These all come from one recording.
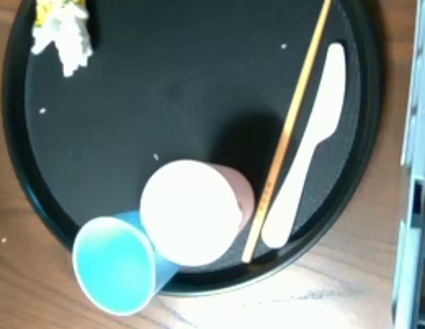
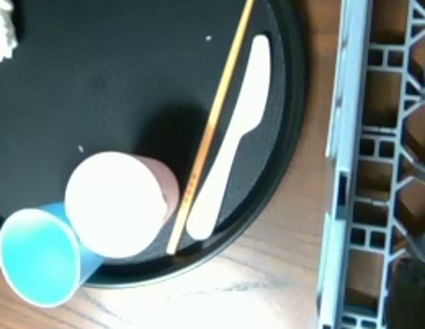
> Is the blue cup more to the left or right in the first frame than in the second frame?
right
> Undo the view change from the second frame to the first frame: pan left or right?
right
